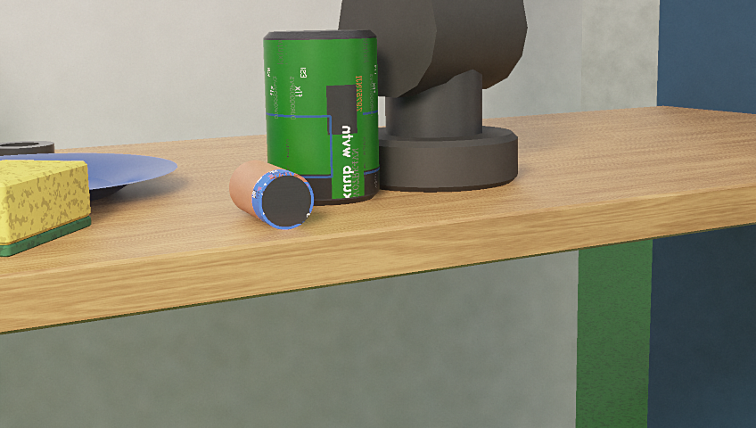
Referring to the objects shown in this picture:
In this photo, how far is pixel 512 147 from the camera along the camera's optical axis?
75.2cm

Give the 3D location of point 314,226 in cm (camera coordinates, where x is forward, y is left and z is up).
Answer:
(61.9, 3.7, -0.7)

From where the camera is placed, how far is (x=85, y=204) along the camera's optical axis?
623mm

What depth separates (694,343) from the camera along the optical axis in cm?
135.9

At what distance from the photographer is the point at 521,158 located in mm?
894

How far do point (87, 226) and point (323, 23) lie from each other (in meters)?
0.752

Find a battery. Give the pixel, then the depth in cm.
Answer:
[271,194], 60.2 cm

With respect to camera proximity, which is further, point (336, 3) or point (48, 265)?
point (336, 3)

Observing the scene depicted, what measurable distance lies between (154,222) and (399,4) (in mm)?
221

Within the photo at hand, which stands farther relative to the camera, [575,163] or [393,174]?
[575,163]

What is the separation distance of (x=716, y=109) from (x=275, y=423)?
67.7 centimetres

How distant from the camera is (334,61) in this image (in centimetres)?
66.6

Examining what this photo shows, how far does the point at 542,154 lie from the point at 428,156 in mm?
220

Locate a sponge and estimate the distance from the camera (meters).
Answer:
[41, 202], 0.578 meters

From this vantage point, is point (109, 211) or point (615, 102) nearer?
point (109, 211)

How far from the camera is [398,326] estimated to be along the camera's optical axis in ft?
4.761

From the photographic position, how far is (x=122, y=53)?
122.0 centimetres

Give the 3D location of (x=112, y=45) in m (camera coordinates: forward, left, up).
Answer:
(1.213, 0.301, 0.191)

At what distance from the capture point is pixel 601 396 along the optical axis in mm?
2097
